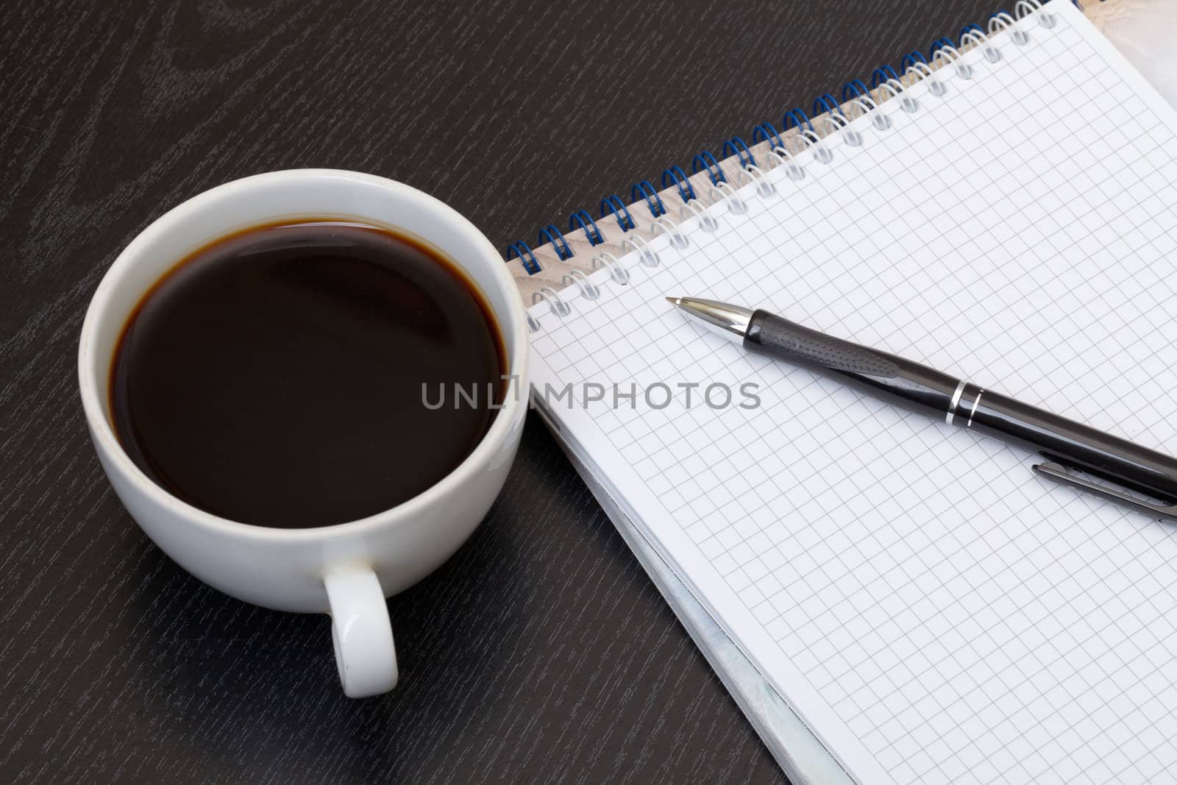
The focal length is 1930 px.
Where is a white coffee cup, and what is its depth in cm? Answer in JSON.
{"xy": [343, 547], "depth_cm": 35.7}
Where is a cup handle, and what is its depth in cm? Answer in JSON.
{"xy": [362, 632], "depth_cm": 35.5}
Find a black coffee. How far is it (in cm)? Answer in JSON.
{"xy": [305, 373], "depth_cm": 39.5}
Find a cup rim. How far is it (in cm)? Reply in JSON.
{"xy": [329, 529], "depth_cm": 35.4}
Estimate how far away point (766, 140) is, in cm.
46.7
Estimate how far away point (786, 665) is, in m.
0.401
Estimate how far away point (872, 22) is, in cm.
49.7
